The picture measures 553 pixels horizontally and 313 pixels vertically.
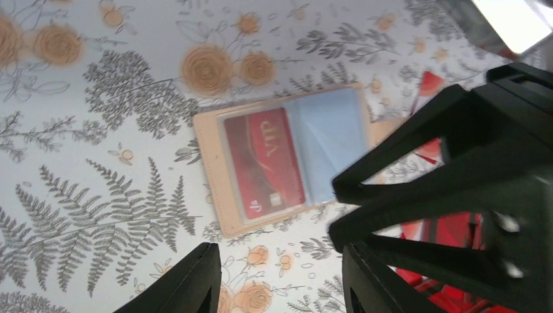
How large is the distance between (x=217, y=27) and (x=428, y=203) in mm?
209

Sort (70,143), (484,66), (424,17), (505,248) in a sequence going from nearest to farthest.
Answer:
1. (505,248)
2. (70,143)
3. (424,17)
4. (484,66)

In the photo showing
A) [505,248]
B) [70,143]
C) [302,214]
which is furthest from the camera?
[302,214]

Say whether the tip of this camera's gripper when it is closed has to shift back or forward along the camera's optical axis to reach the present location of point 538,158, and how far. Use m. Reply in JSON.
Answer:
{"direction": "back", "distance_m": 0.019}

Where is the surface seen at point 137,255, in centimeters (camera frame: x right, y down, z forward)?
(-11.0, 7.9, 22.0)

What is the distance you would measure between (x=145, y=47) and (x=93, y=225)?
0.141m

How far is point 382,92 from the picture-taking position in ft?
0.914

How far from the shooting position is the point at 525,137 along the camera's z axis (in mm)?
85

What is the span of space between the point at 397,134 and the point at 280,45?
0.151 meters

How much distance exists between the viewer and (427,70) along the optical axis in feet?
0.960

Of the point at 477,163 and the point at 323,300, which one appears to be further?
the point at 323,300

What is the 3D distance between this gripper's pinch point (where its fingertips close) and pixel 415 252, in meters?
0.061

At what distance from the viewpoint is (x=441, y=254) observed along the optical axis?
4.57 inches

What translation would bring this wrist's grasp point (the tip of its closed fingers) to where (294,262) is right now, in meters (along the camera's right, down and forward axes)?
(0.013, 0.063, 0.162)

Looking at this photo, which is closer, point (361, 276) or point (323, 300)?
point (361, 276)

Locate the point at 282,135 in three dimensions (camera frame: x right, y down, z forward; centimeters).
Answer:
(0.4, -1.7, 24.2)

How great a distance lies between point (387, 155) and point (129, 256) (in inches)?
7.99

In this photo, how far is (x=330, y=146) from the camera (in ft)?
0.849

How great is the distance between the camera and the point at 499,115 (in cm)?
10.4

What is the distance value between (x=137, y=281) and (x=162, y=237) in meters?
0.038

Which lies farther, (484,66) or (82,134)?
(484,66)

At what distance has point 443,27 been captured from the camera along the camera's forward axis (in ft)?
0.975

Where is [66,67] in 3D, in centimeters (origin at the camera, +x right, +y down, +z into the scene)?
(-15.3, -6.4, 20.2)

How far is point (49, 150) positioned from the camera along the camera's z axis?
20.1cm

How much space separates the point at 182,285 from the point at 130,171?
178mm

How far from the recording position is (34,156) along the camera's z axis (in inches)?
7.81

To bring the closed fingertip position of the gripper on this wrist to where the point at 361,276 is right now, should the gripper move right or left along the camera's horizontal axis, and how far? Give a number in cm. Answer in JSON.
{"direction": "right", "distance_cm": 2.1}
